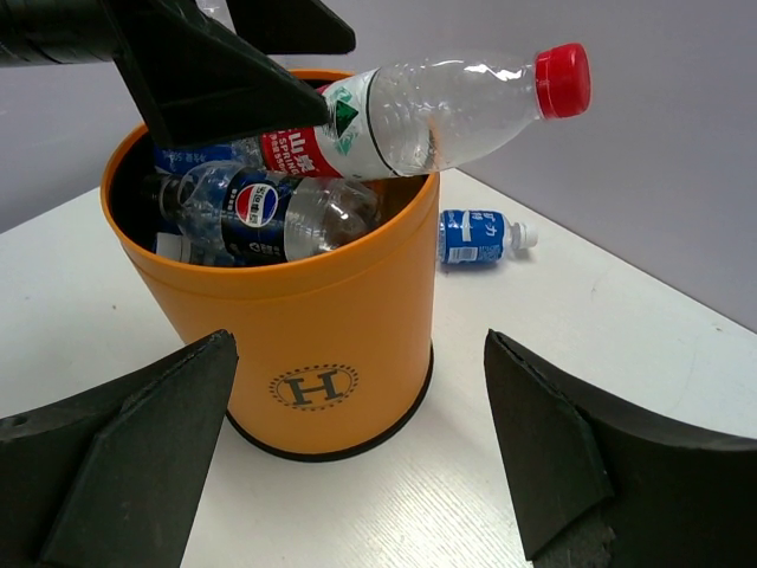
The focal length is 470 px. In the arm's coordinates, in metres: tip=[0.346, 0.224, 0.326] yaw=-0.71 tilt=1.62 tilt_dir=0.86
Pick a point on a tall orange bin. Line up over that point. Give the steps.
Tall orange bin: at (331, 320)
Going straight down, the gripper lands at: (384, 562)
Gap right in the image ~ -0.024 m
Gap up in the image ~ 0.078 m
Image right, in the arm's axes = (cos(yaw), sin(yaw)) = (cos(-0.71), sin(-0.71)) = (0.758, -0.652)
Image up, in the arm's axes = (-sin(yaw), cos(yaw)) = (0.652, 0.758)
Move = gap right * image right + gap up * image up = -0.024 * (0.758, -0.652) + 0.078 * (0.652, 0.758) = (0.033, 0.075) m
New position = tip + move = (0.346, 0.224) + (0.033, 0.075) = (0.379, 0.299) m
Length of the move = sqrt(0.033**2 + 0.075**2) = 0.082 m
Lined up already (within 0.02 m)? 0.082 >= 0.02, so no
